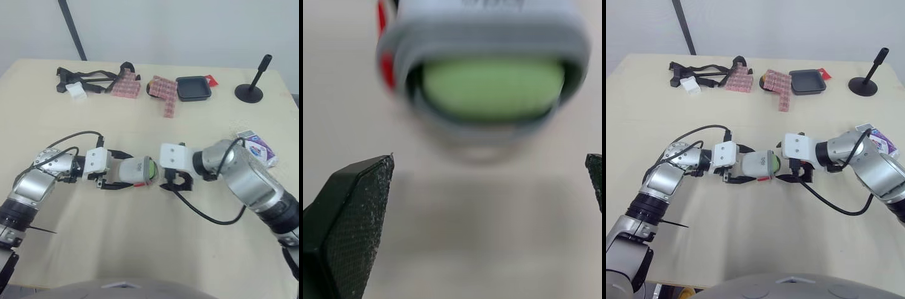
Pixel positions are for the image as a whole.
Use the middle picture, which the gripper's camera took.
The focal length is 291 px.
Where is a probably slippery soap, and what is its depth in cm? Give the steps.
Pixel: (486, 88)
Edge pixels: (425, 91), (561, 89)
Span in the image = √((561 - 425)² + (91 - 89)²) = 136 px
Physical span ≈ 4.7 cm
Depth = focal length · physical span / span in the image = 291 · 4.7 / 136 = 10.1 cm
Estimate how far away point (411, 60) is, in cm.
9.3
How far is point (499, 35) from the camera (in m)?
0.089
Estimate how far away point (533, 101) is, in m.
0.097
